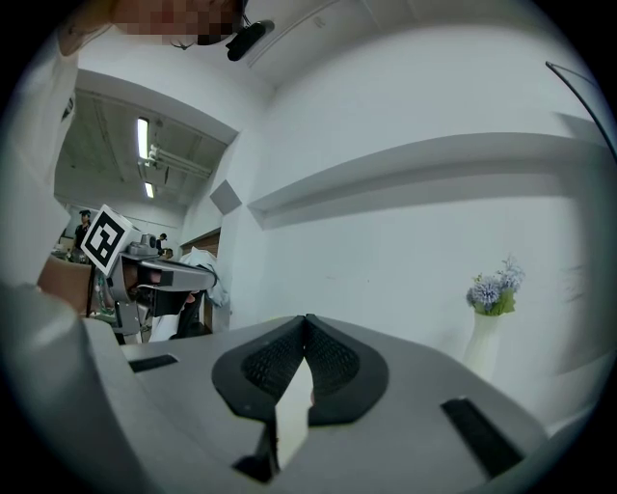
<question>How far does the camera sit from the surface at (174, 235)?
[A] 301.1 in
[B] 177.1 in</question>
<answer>[B]</answer>
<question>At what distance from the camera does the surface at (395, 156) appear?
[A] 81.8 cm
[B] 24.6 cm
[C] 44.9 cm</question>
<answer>[C]</answer>
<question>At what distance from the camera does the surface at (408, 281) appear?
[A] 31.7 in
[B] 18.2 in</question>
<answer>[B]</answer>
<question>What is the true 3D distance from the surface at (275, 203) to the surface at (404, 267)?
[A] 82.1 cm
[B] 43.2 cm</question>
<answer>[A]</answer>
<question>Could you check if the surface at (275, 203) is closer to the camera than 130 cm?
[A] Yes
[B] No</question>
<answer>[A]</answer>
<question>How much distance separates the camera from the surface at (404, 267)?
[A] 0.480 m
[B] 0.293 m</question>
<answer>[A]</answer>
